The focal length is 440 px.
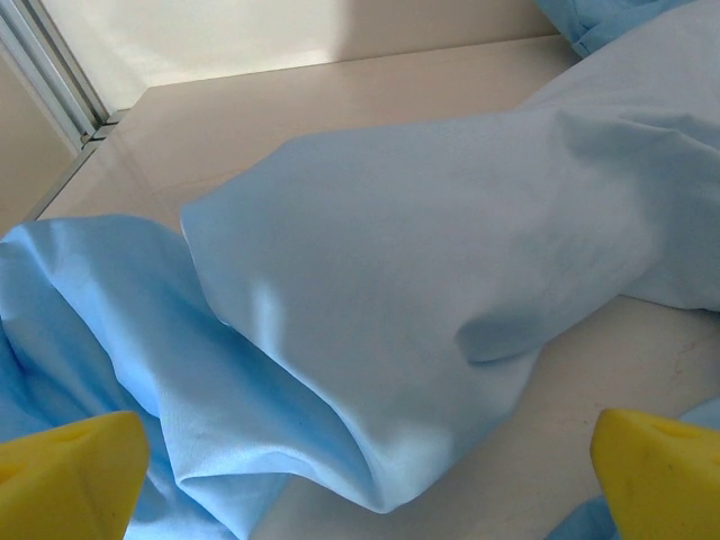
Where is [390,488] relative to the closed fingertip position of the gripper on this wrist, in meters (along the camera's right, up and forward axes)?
(0.006, -0.021, 0.019)

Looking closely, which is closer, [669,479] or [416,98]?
[669,479]

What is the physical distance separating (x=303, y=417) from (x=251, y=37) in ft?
1.29

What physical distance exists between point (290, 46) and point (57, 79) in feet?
0.75

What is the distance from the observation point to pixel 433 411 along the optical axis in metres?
0.12

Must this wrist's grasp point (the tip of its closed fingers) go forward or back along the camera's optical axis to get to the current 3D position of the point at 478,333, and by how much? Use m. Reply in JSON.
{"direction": "forward", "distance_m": 0.033}

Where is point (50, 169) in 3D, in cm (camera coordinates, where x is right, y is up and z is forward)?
(-29.5, 9.5, 41.6)

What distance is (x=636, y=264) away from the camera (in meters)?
0.15

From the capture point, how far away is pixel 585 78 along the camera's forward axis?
212 mm

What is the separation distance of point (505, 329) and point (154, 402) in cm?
11.5

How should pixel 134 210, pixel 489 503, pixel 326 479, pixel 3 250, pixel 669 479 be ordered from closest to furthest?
pixel 669 479 < pixel 326 479 < pixel 489 503 < pixel 3 250 < pixel 134 210

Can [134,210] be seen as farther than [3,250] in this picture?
Yes

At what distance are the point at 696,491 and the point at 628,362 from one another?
0.12 meters

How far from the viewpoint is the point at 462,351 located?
125mm

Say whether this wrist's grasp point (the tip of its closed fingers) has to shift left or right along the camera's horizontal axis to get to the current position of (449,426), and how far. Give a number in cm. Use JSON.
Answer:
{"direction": "right", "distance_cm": 2.2}

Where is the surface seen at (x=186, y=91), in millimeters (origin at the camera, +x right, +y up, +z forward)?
(-171, 174, 430)

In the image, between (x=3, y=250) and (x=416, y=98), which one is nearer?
(x=3, y=250)

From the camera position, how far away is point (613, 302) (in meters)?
0.19

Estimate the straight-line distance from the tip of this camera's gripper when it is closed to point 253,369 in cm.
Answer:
6.4

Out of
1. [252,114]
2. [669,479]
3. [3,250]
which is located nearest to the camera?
[669,479]

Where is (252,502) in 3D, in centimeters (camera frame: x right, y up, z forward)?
(-3.4, -7.4, 14.0)

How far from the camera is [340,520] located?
0.486 ft

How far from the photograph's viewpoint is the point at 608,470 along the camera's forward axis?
0.293ft

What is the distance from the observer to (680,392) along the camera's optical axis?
161mm

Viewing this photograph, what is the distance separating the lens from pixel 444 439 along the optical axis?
0.12 metres

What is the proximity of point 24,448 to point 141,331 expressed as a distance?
0.08 m

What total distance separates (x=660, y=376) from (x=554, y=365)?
38 millimetres
